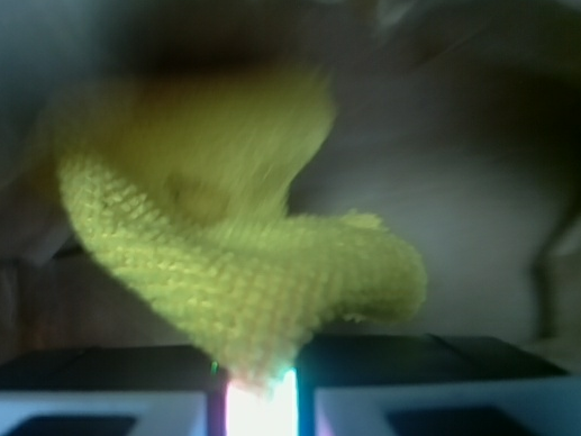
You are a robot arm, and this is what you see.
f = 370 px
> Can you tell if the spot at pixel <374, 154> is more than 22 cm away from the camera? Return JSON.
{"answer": false}
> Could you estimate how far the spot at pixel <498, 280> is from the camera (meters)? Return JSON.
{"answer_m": 0.136}
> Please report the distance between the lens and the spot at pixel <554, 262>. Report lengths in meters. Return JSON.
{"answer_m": 0.134}
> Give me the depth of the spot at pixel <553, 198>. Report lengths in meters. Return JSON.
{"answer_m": 0.136}
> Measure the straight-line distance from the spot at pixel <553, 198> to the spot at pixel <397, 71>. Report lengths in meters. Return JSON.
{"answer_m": 0.071}
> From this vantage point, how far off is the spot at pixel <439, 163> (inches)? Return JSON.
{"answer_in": 5.4}
